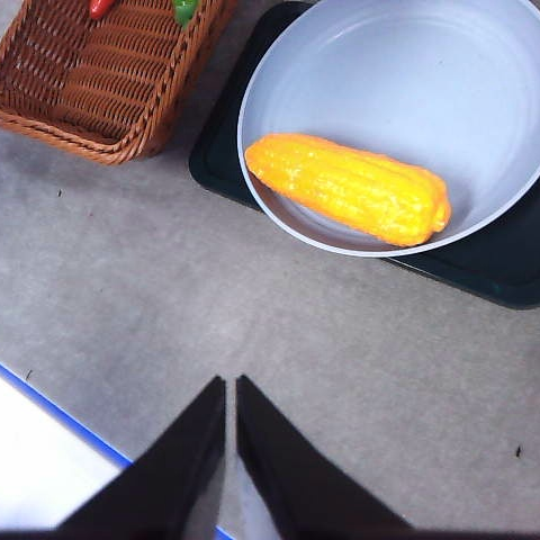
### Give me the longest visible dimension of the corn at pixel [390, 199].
around 134 mm

